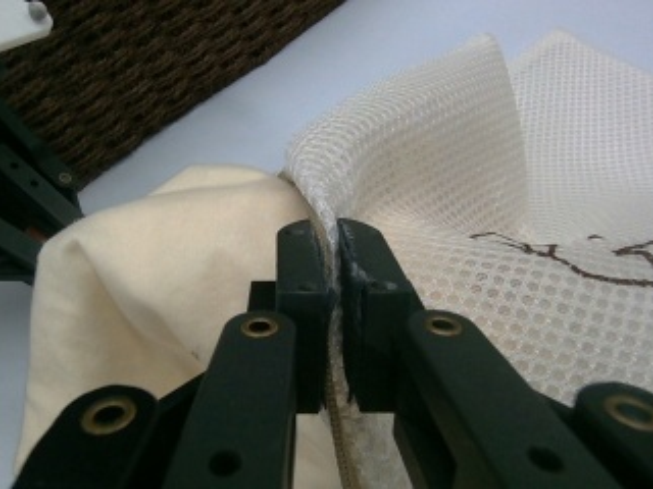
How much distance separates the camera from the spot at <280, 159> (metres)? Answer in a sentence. The z-distance from the camera to the spot at <280, 159> is 0.291 metres.
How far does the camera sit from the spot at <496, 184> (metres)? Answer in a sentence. The distance from the camera to the spot at <496, 184> is 0.215 metres.
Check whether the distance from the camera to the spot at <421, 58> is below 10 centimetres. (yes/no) No
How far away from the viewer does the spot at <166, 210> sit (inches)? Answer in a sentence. The estimated depth of the spot at <166, 210> from the camera is 5.9 inches.
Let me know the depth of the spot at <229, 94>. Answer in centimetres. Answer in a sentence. The depth of the spot at <229, 94> is 33.8 centimetres.
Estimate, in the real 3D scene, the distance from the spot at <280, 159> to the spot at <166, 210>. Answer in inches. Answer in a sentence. In the real scene, the spot at <280, 159> and the spot at <166, 210> are separated by 5.9 inches, point to point.
